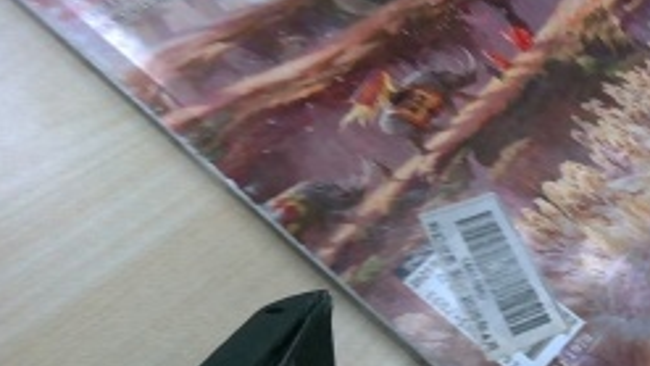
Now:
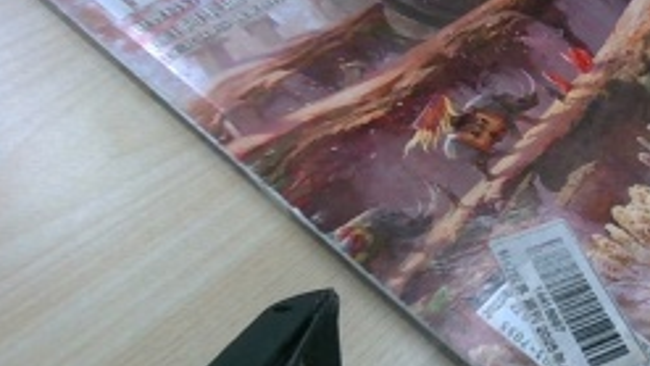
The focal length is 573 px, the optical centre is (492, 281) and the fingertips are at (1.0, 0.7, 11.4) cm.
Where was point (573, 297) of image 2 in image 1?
[499, 268]
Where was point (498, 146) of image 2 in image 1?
[435, 122]
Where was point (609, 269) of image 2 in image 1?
[536, 242]
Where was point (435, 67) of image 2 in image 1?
[376, 43]
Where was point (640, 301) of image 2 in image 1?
[565, 272]
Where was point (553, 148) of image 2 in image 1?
[489, 125]
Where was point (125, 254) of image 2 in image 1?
[55, 223]
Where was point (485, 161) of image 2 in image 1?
[420, 137]
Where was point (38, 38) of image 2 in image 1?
out of view
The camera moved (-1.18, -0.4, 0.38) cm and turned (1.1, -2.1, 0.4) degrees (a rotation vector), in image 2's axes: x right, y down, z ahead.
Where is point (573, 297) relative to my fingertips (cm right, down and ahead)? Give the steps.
Same point in image 1: (499, 268)
Lens distortion: small
Corrected for the turn = (499, 268) rotated by (-1.1, 2.1, -0.4) degrees = (520, 279)
Shift in x = 520 - 573 = -53 px
Pixels from centre = 520 - 492 = 28 px
Depth = (focal length * move right - pixels from centre * move ahead) / shift = (573 * (-1.18) - 28 * 0.38) / (-53) = (-676.14 - 10.64) / (-53) = -686.78 / (-53) = 13.0 cm
Right of the camera = (x - centre x) * depth / focal length = (573 - 492) * 13.0 / 573 = 1.8 cm
Down from the camera = (y - centre y) * depth / focal length = (297 - 281) * 13.0 / 573 = 0.4 cm
Offset = (right, down, depth) - fingertips = (1.8, 0.4, 13.0) - (1.0, 0.7, 11.4) = (0.8, -0.3, 1.6) cm
Between the fingers? no
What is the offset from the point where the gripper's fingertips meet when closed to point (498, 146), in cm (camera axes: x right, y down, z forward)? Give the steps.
Same point in image 1: (435, 122)
Lens distortion: small
Corrected for the turn = (435, 122) rotated by (-1.1, 2.1, -0.4) degrees = (455, 135)
Shift in x = 455 - 498 = -43 px
Pixels from centre = 455 - 492 = -37 px
Depth = (focal length * move right - pixels from centre * move ahead) / shift = (573 * (-1.18) - (-37) * 0.38) / (-43) = (-676.14 - (-14.06)) / (-43) = -662.08 / (-43) = 15.4 cm
Right of the camera = (x - centre x) * depth / focal length = (498 - 492) * 15.4 / 573 = 0.2 cm
Down from the camera = (y - centre y) * depth / focal length = (146 - 281) * 15.4 / 573 = -3.6 cm
Offset = (right, down, depth) - fingertips = (0.2, -3.6, 15.4) - (1.0, 0.7, 11.4) = (-0.8, -4.3, 4.0) cm
Between the fingers? no
